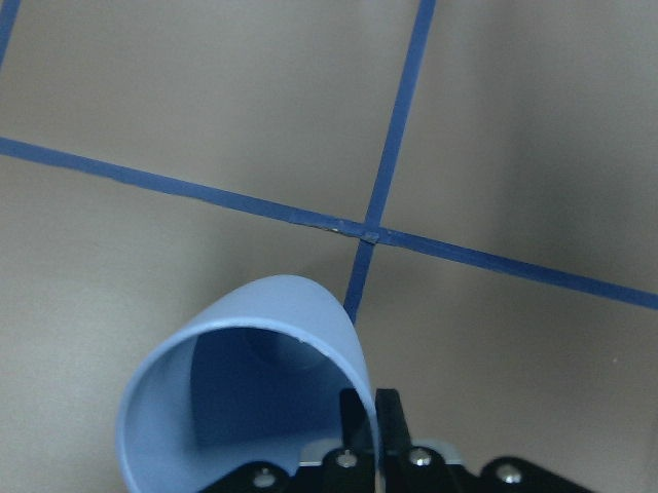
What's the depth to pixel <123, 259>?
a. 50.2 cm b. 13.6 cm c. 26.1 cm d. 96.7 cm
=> c. 26.1 cm
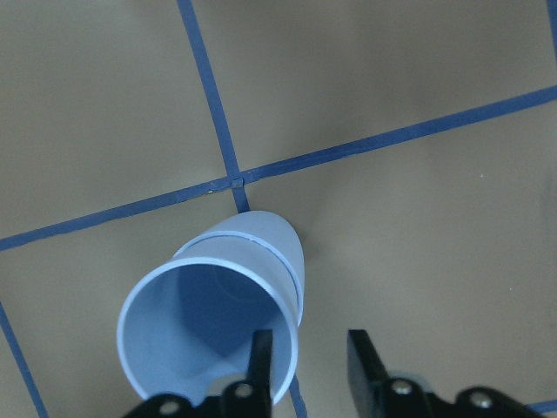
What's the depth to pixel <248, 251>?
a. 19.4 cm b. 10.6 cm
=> a. 19.4 cm
